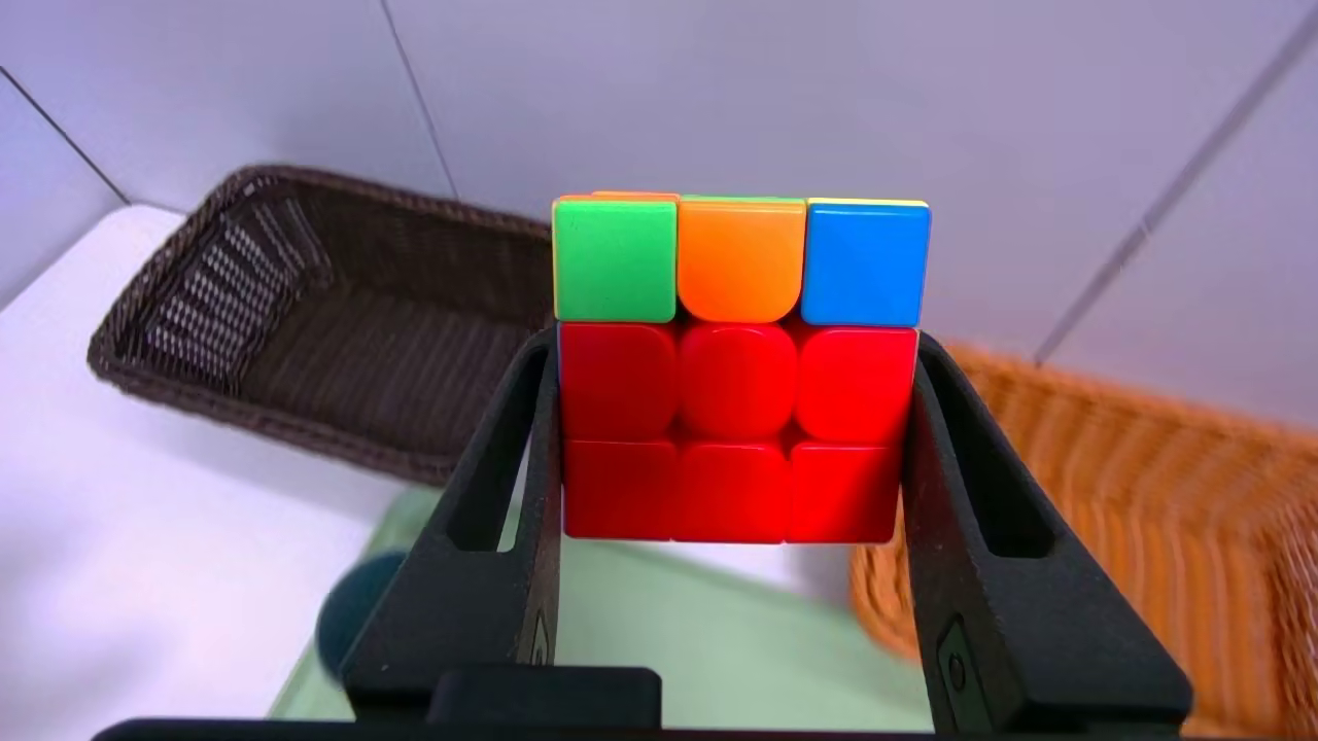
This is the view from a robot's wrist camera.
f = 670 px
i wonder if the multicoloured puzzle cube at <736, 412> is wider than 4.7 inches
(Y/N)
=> N
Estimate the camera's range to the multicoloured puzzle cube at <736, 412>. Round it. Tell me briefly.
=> Looks like 5 inches.
